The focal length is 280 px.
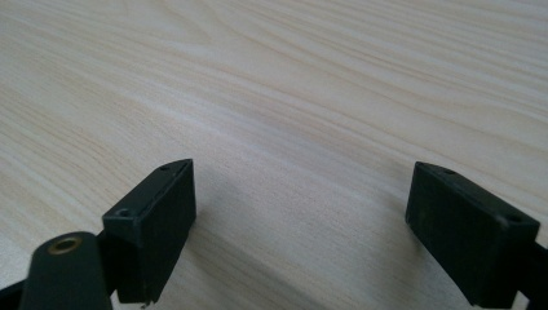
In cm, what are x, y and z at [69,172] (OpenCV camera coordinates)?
(-8.2, 0.7, 11.2)

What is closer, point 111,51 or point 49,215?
point 49,215

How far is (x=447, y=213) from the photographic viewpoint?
7.2cm

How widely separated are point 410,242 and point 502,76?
102 mm

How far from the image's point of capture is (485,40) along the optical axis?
15.0cm

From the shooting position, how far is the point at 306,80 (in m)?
0.136

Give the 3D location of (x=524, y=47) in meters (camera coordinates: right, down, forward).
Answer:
(0.132, -0.057, 0.148)

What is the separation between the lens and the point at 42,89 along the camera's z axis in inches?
5.26

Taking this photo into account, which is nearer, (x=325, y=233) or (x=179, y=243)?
(x=179, y=243)

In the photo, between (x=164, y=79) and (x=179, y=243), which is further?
(x=164, y=79)

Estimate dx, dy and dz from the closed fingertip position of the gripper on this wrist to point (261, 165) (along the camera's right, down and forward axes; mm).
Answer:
(-14, -2, 2)

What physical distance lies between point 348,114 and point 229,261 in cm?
8.0

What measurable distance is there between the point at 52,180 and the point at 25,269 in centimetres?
3.4

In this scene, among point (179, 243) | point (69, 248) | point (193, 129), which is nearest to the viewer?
point (69, 248)

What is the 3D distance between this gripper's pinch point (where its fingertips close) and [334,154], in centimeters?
1.8

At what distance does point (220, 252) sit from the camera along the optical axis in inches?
3.85

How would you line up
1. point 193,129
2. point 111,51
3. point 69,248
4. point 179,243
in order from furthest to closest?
point 111,51 > point 193,129 > point 179,243 > point 69,248

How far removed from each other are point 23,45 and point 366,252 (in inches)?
7.69

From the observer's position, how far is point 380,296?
3.58 inches

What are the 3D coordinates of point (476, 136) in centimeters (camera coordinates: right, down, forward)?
(8.8, -0.8, 12.1)

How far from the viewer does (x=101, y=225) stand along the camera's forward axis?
101 millimetres

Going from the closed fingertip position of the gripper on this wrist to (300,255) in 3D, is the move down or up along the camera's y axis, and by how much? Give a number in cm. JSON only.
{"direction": "down", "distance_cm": 2.8}

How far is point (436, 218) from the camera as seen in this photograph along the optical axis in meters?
0.077

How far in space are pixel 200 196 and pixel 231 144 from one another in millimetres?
26

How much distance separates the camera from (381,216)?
10.4 cm

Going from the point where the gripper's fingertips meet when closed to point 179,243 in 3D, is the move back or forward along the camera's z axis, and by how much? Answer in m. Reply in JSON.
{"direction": "back", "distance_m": 0.035}
